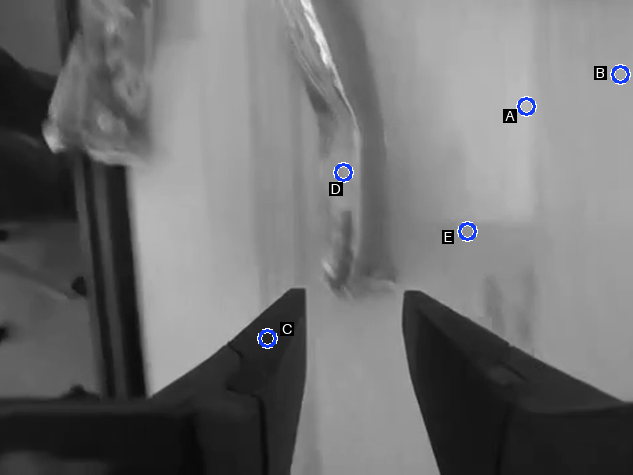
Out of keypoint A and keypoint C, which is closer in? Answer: keypoint C
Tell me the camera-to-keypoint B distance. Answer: around 15.0 cm
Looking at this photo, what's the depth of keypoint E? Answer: around 17.2 cm
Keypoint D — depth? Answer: around 15.7 cm
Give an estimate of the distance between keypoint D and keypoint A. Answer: around 7.5 cm
